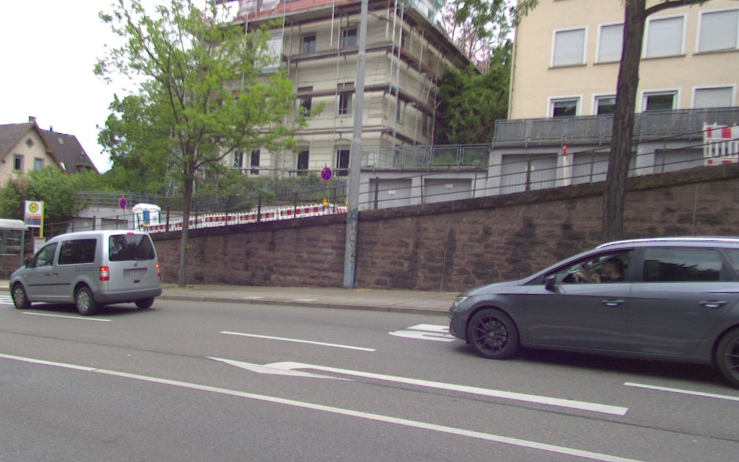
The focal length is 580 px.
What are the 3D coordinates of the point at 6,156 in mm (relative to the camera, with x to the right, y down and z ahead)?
(-33292, -6668, 49818)

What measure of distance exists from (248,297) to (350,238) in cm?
383

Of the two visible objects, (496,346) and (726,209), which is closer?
(496,346)

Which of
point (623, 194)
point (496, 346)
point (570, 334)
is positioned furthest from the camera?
point (623, 194)

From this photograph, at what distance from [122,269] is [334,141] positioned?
21001 millimetres

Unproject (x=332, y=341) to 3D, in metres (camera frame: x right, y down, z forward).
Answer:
(-0.58, 1.63, 8.69)

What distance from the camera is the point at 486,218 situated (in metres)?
16.0

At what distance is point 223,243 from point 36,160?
43.6 meters

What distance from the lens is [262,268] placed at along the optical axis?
19013 mm

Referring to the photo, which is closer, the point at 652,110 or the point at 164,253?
the point at 164,253

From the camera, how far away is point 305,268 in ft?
60.1

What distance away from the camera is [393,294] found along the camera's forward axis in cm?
1616

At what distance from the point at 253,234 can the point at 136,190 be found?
26919mm

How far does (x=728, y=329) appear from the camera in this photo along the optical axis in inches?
234

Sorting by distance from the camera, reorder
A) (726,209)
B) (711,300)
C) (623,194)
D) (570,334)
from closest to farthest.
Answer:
(711,300), (570,334), (623,194), (726,209)

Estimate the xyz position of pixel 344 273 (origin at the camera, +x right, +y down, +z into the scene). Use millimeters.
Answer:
(-796, 1261, 17559)

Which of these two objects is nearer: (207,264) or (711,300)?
(711,300)

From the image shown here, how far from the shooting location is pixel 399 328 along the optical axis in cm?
1014

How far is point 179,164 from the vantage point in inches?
736

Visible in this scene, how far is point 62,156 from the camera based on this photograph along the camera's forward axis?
2262 inches

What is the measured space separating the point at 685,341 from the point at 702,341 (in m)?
0.14

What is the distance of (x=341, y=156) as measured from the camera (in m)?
36.6

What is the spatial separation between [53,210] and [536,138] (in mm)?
29818
